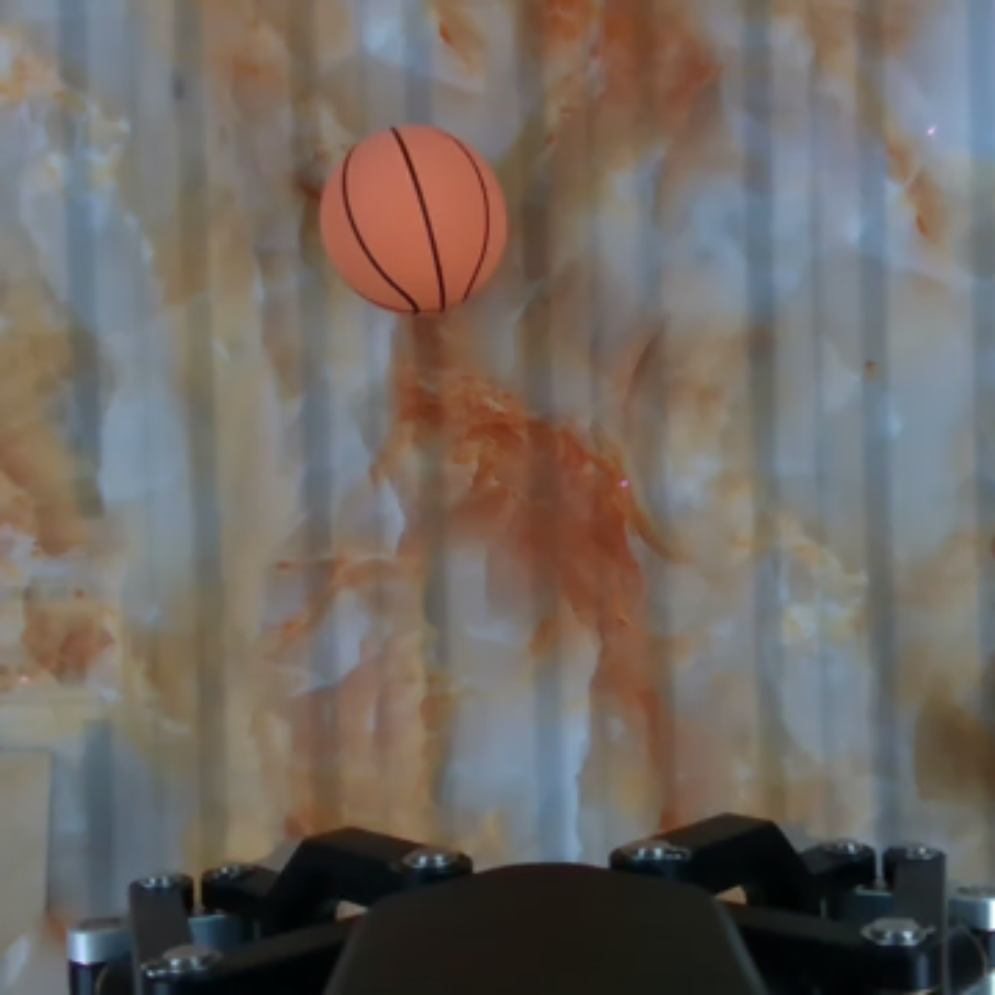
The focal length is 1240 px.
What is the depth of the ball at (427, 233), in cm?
38.5
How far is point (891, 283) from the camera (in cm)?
44.7
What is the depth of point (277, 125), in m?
0.44
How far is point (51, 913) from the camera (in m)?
0.45
